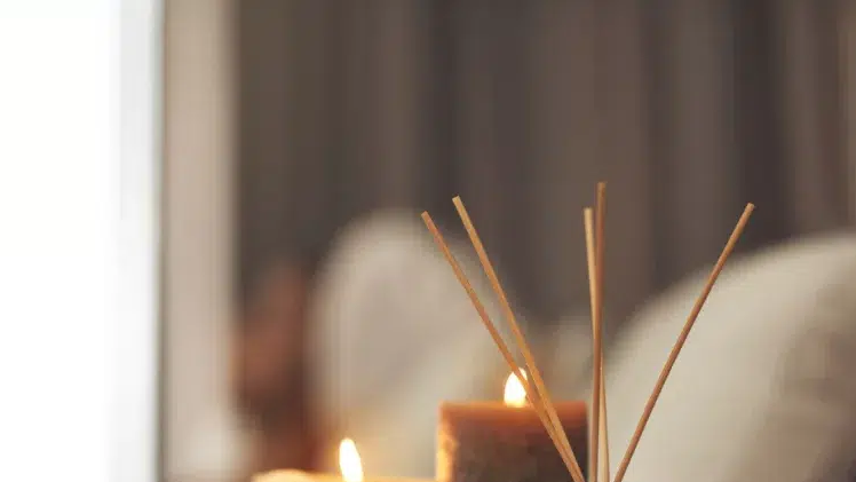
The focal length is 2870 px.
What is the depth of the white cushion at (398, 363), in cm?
233.3
